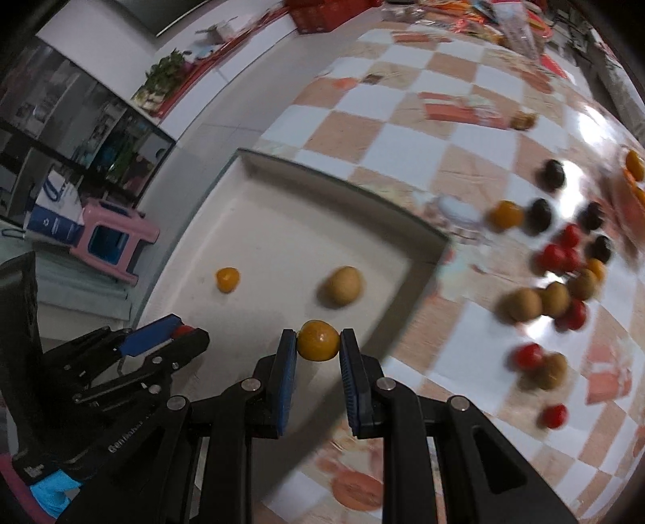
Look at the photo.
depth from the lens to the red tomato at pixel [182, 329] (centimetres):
16.5
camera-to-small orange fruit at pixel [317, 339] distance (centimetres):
11.3
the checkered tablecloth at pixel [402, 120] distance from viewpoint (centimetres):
20.3
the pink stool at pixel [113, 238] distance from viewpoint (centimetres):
107.2
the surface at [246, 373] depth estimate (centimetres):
18.9
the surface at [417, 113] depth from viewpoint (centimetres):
20.0
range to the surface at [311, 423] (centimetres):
16.4
